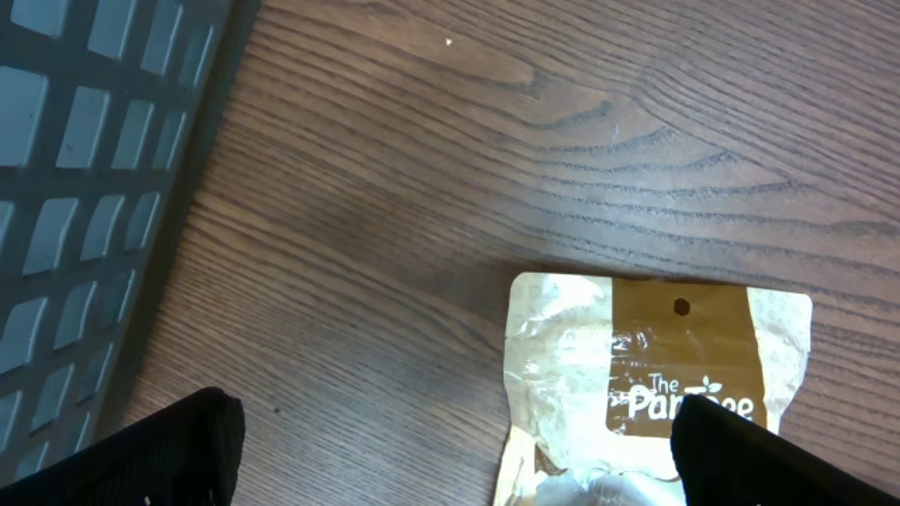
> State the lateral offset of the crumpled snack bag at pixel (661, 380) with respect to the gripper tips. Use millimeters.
About 89 millimeters right, I think.
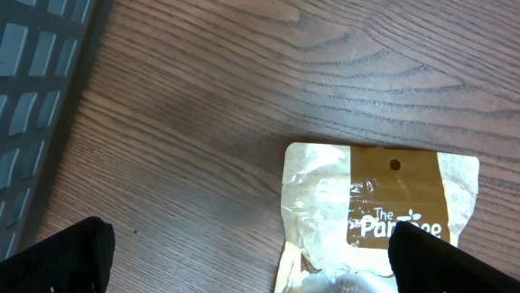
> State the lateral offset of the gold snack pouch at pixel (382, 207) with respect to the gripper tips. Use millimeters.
About 89 millimeters right, I think.
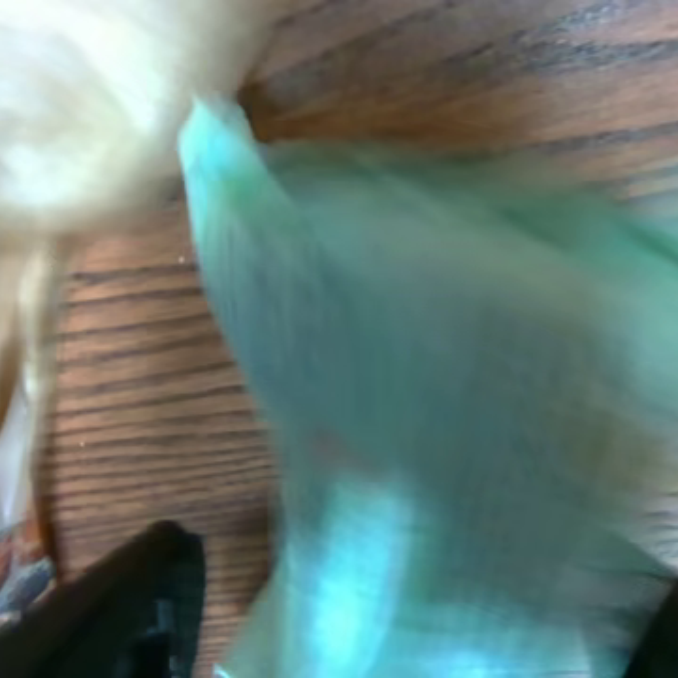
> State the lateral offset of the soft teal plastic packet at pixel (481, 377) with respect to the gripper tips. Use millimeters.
About 17 millimeters right, I think.
